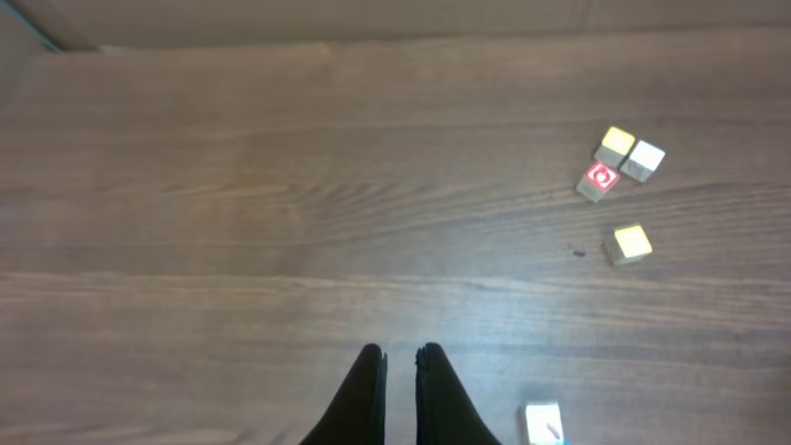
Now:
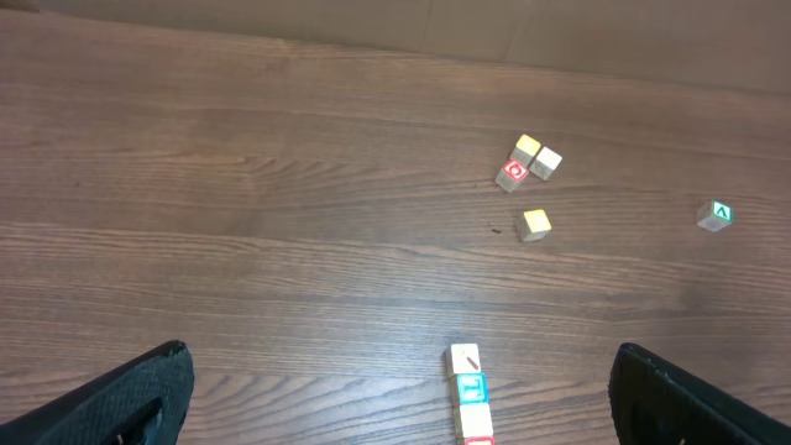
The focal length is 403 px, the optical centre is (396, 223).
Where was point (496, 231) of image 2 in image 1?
[579, 254]
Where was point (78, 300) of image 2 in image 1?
[140, 353]
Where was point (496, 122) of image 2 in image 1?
[575, 112]
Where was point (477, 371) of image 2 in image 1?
[559, 440]
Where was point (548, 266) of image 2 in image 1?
[648, 296]
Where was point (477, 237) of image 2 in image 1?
[556, 264]
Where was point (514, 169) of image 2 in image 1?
[601, 175]
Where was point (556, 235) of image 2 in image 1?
[660, 255]
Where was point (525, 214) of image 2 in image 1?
[617, 233]
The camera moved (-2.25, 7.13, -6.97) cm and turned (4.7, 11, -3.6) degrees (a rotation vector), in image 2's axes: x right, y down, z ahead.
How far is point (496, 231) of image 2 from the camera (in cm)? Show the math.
Same point in image 1: (579, 254)
Lens distortion: small
With the camera's turn undone = (579, 254) rotated by (-4.7, -11, 3.6) degrees = (490, 293)
Parallax in y = 293 − 231 = 62 px
Pixels from centre = 293 − 223 = 70 px
Depth = (focal length × move down − pixels from centre × move ahead) / parallax = (403 × 7.13 − 70 × (-6.97)) / 62 = (2873.39 − (-487.9)) / 62 = 3361.29 / 62 = 54.2 cm
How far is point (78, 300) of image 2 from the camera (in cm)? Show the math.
Same point in image 1: (140, 353)
Lens distortion: small
With the camera's turn undone = (140, 353) rotated by (-4.7, -11, 3.6) degrees = (-8, 394)
Parallax in y = 394 − 300 = 94 px
Pixels from centre = 394 − 223 = 171 px
Depth = (focal length × move down − pixels from centre × move ahead) / parallax = (403 × 7.13 − 171 × (-6.97)) / 94 = (2873.39 − (-1191.87)) / 94 = 4065.26 / 94 = 43.2 cm
